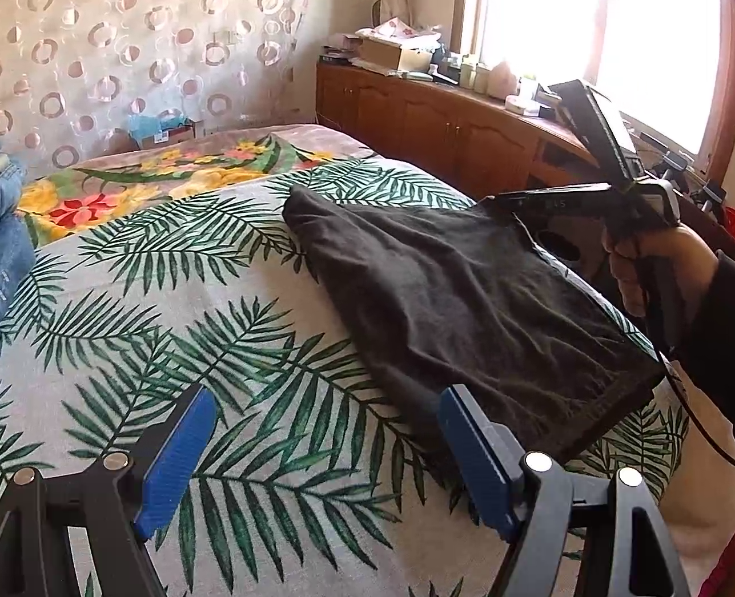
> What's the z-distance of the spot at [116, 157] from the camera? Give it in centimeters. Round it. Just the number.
96
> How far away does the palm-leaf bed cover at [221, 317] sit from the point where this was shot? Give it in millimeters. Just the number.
213
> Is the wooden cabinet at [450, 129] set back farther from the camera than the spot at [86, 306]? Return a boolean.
true
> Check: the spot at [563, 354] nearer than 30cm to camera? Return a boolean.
true
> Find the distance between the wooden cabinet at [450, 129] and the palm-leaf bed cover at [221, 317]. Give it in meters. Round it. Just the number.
1.45
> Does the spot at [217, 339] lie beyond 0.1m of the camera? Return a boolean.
true
